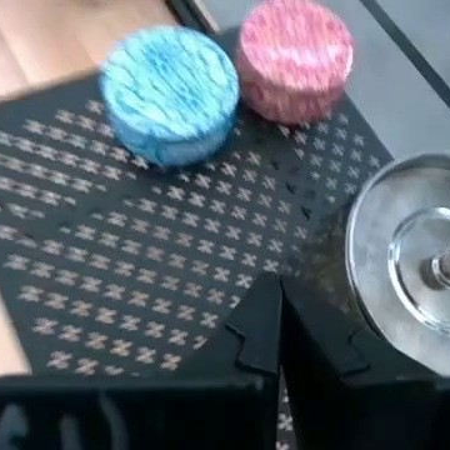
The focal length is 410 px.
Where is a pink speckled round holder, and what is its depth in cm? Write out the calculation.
Position in the image: (293, 63)
Edges: (238, 51), (348, 71)
Apparent span = sqrt((348 - 238)^2 + (71 - 51)^2) = 112 px
Actual span: about 5.7 cm
Distance from the camera = focal length * actual span / apparent span = 410 * 5.7 / 112 = 20.9 cm
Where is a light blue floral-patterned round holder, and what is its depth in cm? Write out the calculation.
Position in the image: (168, 75)
Edges: (169, 26), (169, 165)
Apparent span = 165 - 26 = 139 px
Actual span: about 6.7 cm
Distance from the camera = focal length * actual span / apparent span = 410 * 6.7 / 139 = 19.8 cm
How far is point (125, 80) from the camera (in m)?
0.180
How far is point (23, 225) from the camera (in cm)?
18.8
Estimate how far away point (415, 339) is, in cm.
14.7
